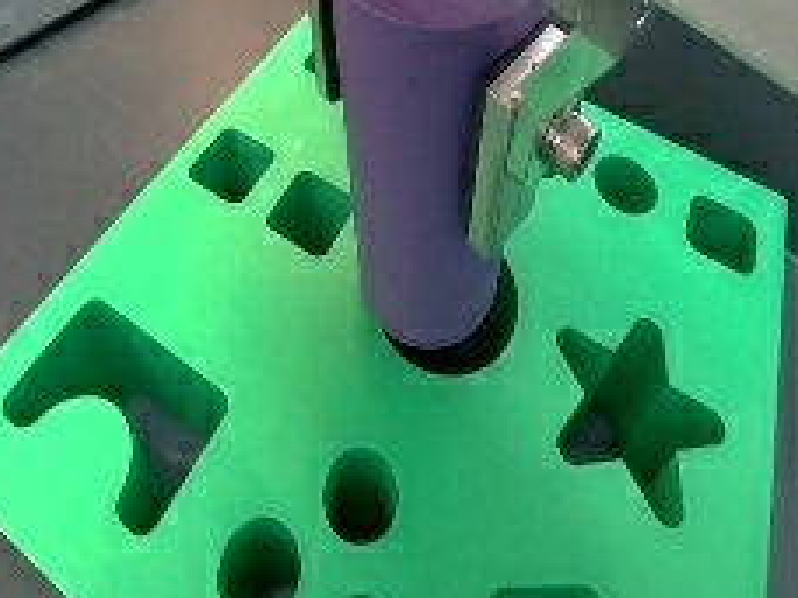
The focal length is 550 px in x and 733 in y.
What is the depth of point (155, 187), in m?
0.215
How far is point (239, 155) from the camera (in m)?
0.240
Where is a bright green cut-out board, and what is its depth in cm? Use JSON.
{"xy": [642, 568], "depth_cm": 15.2}
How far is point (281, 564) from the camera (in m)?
0.173
